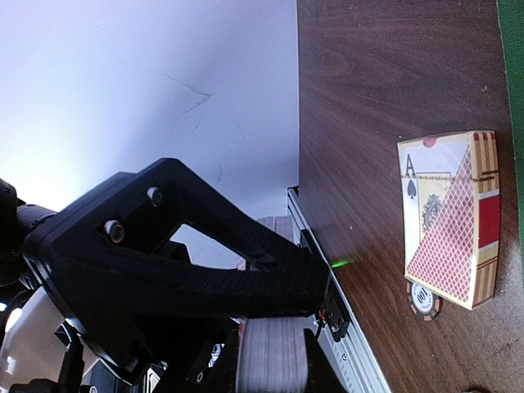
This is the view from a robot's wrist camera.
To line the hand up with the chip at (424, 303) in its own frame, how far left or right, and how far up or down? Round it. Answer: 11 centimeters to the right / 5 centimeters down
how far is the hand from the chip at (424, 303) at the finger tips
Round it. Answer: 14 centimeters
